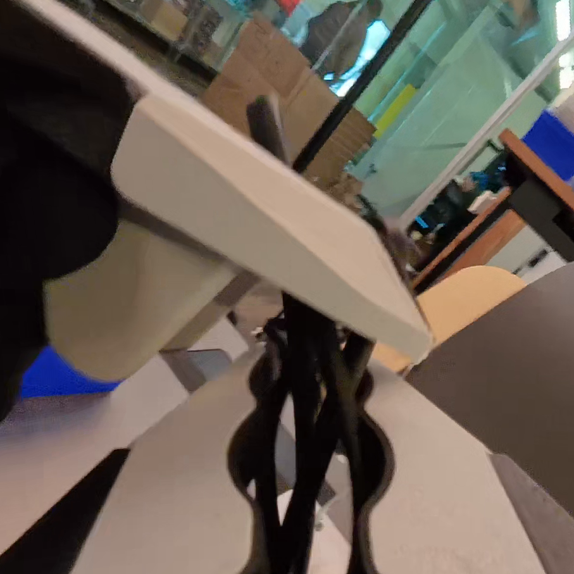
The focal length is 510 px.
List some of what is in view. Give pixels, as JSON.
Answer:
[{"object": "cable strands", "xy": [308, 452]}]

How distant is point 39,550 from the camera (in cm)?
6.9

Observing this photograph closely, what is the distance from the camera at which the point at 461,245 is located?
1.965 meters

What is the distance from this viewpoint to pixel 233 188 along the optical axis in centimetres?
8.8

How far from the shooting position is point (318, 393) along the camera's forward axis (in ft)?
0.372

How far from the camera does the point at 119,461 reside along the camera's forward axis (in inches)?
3.46

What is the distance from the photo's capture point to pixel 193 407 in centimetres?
10.4

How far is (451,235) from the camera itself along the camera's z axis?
4094 millimetres

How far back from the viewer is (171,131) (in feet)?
0.281
